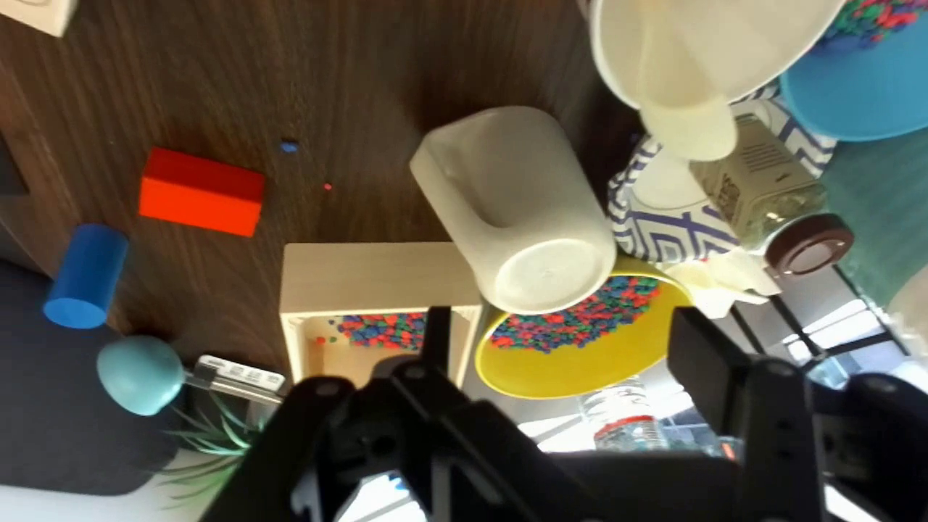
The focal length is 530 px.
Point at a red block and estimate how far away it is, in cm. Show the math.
Location: (201, 193)
Edge pixels: (195, 225), (208, 160)
Apparent size = sqrt((208 - 195)^2 + (225 - 160)^2) = 66 px
Physical size ≈ 4.0 cm
Distance = focal length * physical size / apparent size = 530 * 4.0 / 66 = 32.1 cm
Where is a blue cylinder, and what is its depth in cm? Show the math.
Location: (75, 309)
Edge pixels: (68, 327), (108, 228)
Apparent size = sqrt((108 - 68)^2 + (327 - 228)^2) = 107 px
Physical size ≈ 6.7 cm
Distance = focal length * physical size / apparent size = 530 * 6.7 / 107 = 33.2 cm
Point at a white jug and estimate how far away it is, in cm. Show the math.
Location: (497, 172)
Edge pixels: (471, 116), (563, 308)
Apparent size = sqrt((563 - 471)^2 + (308 - 116)^2) = 213 px
Physical size ≈ 12.7 cm
Distance = focal length * physical size / apparent size = 530 * 12.7 / 213 = 31.6 cm
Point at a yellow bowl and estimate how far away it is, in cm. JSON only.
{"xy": [526, 374], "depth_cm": 51.8}
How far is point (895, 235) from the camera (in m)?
0.33
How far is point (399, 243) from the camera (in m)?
0.41
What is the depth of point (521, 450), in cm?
8.8
